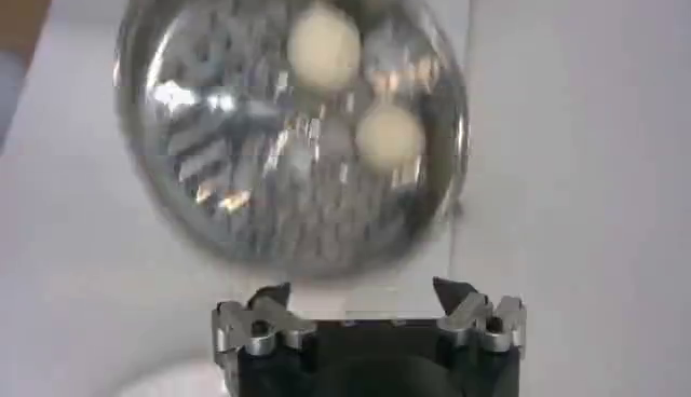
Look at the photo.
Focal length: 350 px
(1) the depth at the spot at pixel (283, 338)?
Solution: 12 centimeters
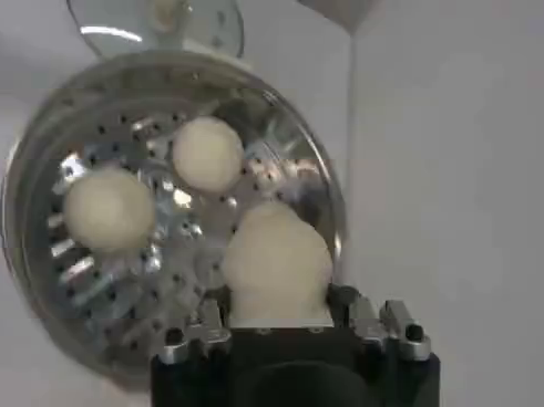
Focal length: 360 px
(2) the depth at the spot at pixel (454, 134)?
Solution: 47 centimeters
